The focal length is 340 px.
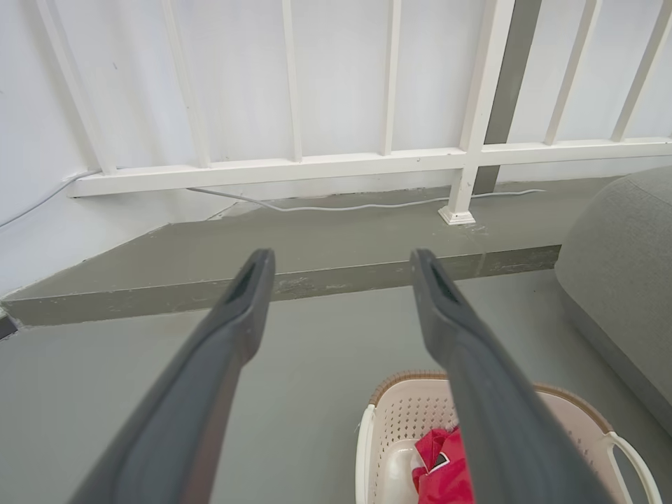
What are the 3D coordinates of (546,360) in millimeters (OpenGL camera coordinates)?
(385, -198, -630)

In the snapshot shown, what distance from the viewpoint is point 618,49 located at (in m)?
0.795

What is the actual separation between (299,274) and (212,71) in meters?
0.533

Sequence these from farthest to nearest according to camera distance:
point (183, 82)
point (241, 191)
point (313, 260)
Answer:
point (241, 191), point (313, 260), point (183, 82)

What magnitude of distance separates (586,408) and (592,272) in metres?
0.242

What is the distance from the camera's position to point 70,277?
71.5cm

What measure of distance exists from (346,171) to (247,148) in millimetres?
342

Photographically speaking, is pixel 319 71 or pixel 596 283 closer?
pixel 596 283

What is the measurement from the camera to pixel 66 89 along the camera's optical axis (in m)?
0.580

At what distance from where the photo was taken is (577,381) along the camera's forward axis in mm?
593

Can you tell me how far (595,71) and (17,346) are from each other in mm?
1441

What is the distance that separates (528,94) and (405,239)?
1.783ft

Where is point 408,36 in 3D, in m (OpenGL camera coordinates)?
(0.176, 0.521, -0.807)

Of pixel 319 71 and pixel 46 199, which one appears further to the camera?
pixel 319 71

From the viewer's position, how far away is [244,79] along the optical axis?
0.822 meters

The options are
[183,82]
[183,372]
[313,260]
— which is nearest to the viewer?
[183,372]

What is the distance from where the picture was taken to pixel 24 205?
0.619 metres

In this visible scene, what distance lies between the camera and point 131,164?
2.458 ft

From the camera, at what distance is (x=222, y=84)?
0.821m

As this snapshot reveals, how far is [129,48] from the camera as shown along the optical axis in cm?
65.5

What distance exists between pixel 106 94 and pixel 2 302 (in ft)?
1.529

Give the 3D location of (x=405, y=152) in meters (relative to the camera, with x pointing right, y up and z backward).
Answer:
(0.156, 0.223, -0.761)
